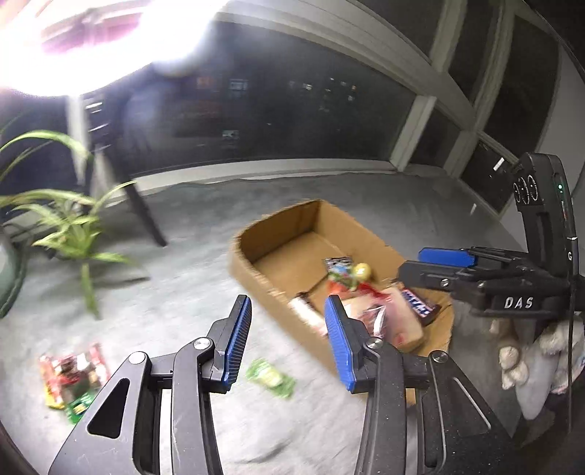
Prompt: Depth estimate for the green packet at x=271, y=376, please.
Response: 19.5 centimeters.

Prompt: Determine whether pixel x=456, y=327 is located at a distance greater than 10 centimeters from the camera. Write 1 for yes and 0 for no.
Response: 1

Prompt: camera to the black stand leg at x=146, y=215 longer than camera to the yellow-green egg-shaped snack at x=362, y=271? Write 1 for yes and 0 for no.
Response: 0

Prompt: the depth at the brown cardboard box at x=278, y=234?
Response: 30.4 centimeters.

Prompt: Tell me the distance from the camera to pixel x=166, y=160.
Response: 36.1 centimeters.

Prompt: From the camera's point of view, which is nearer: pixel x=293, y=193 or pixel x=132, y=210?
Response: Pixel x=132, y=210.

Prompt: Report the depth value at pixel x=271, y=117.
Response: 41.6 centimeters.

Prompt: Order pixel x=204, y=60 and pixel x=408, y=193 by distance to the camera: which is closest?
Response: Pixel x=204, y=60.

